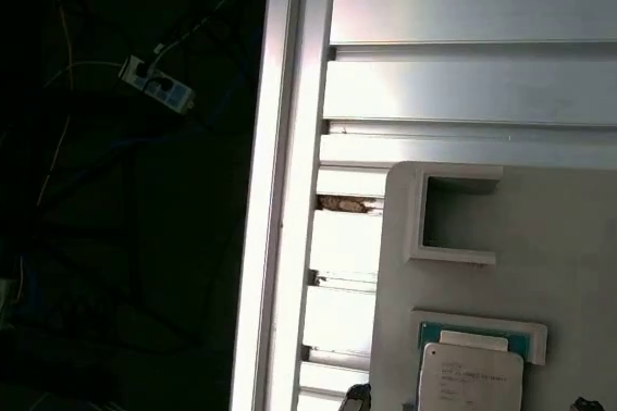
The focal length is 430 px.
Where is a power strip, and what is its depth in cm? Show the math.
Pixel: (179, 97)
Edges: (151, 96), (164, 73)
Span in pixels = sqrt((164 - 151)^2 + (96 - 73)^2) = 26 px
Actual span: about 6.5 cm
Depth = focal length * actual span / span in pixels = 430 * 6.5 / 26 = 107.5 cm
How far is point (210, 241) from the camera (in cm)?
101.4
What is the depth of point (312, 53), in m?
0.224
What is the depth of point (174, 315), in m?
1.030
